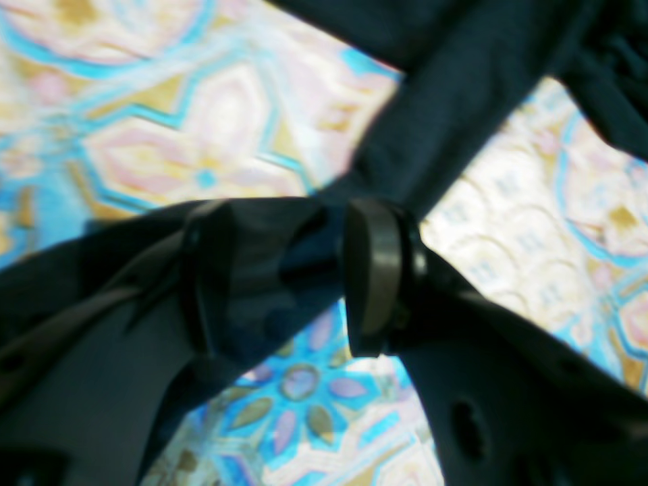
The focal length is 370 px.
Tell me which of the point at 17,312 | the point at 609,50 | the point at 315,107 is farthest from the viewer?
the point at 609,50

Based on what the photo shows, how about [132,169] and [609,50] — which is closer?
[132,169]

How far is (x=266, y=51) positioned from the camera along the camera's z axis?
5.51 inches

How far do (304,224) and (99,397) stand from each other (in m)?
0.08

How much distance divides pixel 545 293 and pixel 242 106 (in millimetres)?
155

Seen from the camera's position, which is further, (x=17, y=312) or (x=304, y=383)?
(x=304, y=383)

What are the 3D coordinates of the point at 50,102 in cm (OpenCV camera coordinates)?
(-9.6, -4.9, 12.2)

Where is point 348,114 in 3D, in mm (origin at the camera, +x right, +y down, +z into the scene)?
(10, -52, 149)

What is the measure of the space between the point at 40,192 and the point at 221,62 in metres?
0.08

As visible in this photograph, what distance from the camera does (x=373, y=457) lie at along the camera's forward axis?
155 mm

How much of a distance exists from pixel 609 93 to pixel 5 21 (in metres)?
0.25

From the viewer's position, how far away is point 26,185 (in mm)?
121

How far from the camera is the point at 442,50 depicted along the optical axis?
0.517ft

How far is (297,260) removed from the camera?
0.424ft

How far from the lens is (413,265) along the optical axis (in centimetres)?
8.5

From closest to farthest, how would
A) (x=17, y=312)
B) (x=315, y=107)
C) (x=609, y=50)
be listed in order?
(x=17, y=312) → (x=315, y=107) → (x=609, y=50)

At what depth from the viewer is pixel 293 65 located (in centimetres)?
14.3

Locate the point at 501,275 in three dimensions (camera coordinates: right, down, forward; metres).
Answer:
(0.078, 0.015, 0.167)

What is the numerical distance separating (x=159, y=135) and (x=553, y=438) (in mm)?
139

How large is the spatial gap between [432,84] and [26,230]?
16.5 centimetres

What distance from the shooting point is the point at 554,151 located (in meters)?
0.17

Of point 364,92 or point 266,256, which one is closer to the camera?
point 266,256

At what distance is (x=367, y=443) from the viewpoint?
15.4cm
